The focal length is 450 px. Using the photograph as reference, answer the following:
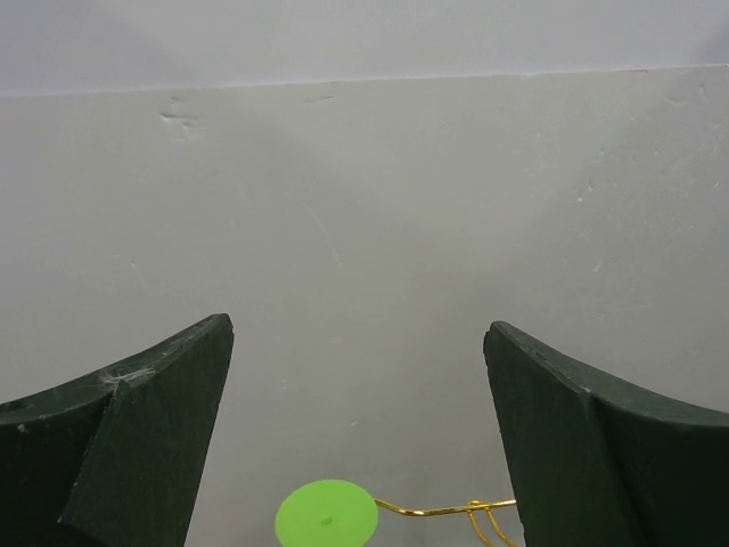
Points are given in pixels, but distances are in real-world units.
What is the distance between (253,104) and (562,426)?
37.2cm

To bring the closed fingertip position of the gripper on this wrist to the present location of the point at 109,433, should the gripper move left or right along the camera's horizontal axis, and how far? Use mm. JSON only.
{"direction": "left", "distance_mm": 42}

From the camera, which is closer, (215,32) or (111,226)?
(215,32)

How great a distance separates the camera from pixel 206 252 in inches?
16.30

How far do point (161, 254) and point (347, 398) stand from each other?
238mm

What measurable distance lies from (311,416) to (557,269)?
308mm

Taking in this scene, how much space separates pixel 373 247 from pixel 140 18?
27.5 cm

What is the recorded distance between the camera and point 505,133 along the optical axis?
429 millimetres

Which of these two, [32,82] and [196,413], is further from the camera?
[32,82]

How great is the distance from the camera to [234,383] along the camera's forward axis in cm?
45.4

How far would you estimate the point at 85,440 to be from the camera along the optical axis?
0.232 feet

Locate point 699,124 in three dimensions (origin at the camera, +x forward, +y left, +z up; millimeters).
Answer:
(454, -345, 155)

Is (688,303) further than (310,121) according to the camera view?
Yes

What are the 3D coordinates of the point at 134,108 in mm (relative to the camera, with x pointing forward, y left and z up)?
(372, 194, 141)

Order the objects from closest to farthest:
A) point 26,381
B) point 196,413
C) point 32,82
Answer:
point 196,413 < point 32,82 < point 26,381

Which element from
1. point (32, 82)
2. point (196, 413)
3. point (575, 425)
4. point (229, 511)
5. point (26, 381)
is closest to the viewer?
point (575, 425)

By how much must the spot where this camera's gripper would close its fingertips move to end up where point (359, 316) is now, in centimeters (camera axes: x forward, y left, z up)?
(30.7, 0.3, -2.4)

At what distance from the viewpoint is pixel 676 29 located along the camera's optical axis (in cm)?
42.4

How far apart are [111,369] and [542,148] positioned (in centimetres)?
43.8

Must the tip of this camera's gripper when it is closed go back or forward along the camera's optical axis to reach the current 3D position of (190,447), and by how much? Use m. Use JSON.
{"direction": "back", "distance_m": 0.035}

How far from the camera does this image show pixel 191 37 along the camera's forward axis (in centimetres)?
36.6

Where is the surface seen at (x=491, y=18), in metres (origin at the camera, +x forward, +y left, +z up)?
(0.399, -0.114, 0.232)

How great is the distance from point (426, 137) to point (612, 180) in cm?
20.5

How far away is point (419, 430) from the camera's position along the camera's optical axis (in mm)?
506

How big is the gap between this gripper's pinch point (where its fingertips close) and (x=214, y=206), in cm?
29.9

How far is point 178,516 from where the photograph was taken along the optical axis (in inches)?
4.20

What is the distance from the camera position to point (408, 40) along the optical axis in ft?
1.291
